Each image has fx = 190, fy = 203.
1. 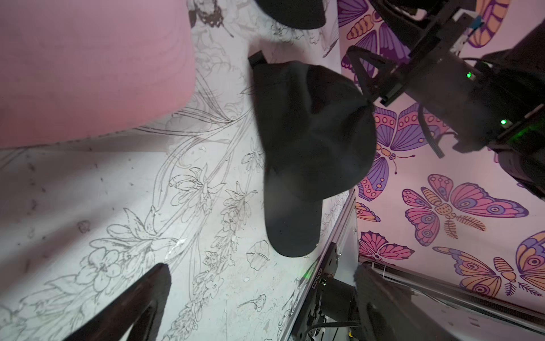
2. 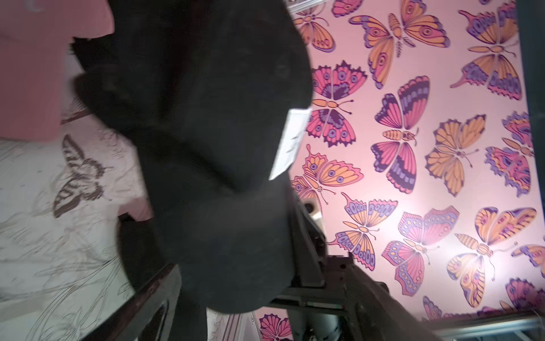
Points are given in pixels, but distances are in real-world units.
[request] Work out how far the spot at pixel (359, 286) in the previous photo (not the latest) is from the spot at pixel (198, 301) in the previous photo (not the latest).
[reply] around 14 centimetres
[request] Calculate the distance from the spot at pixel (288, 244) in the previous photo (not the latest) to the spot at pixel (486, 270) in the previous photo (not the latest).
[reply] around 56 centimetres
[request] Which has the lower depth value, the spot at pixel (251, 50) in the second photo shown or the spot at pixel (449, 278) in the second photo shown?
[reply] the spot at pixel (251, 50) in the second photo shown
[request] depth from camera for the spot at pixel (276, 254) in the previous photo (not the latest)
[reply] around 26 centimetres
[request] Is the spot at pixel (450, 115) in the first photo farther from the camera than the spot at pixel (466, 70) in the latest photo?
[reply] no
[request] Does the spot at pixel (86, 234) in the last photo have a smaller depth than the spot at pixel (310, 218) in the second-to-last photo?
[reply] yes
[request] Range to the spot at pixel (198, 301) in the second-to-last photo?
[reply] around 17 centimetres
